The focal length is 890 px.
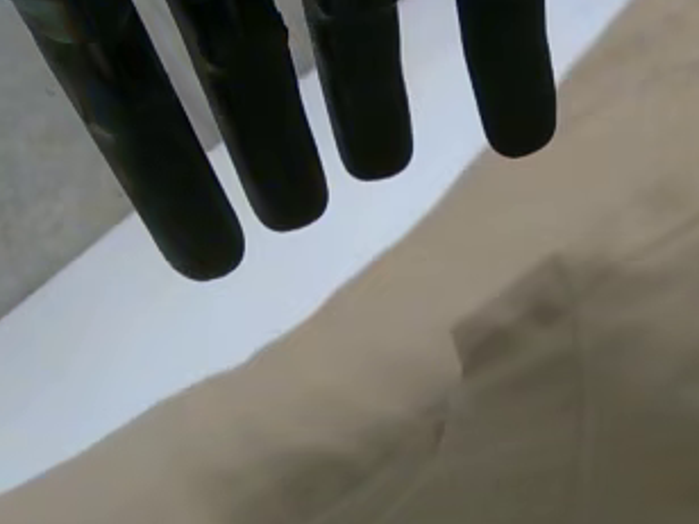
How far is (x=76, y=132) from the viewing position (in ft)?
2.053

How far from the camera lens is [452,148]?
45.5 cm

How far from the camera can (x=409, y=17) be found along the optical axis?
674 millimetres

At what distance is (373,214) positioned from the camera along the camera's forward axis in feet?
1.453

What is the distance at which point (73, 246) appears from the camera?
63.6cm

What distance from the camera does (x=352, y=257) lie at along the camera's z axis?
0.416 metres

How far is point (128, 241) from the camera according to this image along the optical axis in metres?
0.606

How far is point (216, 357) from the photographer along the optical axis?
405mm

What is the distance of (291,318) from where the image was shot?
399 millimetres
